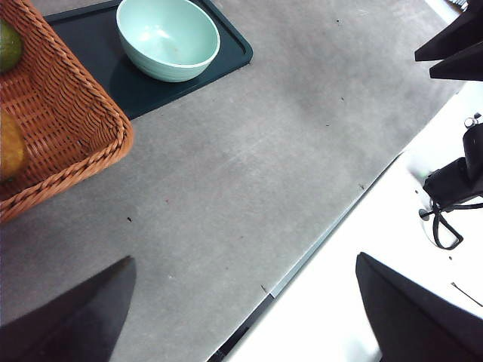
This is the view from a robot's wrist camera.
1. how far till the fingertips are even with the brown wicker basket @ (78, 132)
24.3 centimetres
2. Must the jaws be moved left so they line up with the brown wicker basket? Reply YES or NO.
YES
